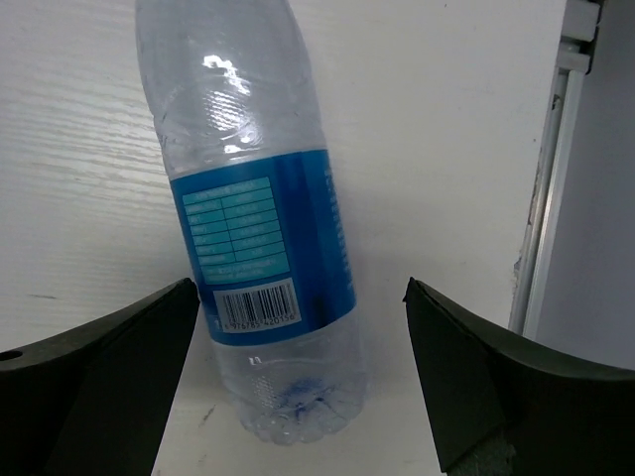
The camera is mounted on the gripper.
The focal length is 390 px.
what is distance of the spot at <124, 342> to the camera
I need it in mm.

about 93 millimetres

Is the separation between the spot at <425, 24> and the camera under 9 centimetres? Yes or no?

no

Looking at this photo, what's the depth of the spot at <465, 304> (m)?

about 0.223 metres

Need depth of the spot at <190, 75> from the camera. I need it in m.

about 0.135 metres

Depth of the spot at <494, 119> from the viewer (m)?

about 0.210 metres

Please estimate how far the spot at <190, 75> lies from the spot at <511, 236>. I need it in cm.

about 18.7 centimetres

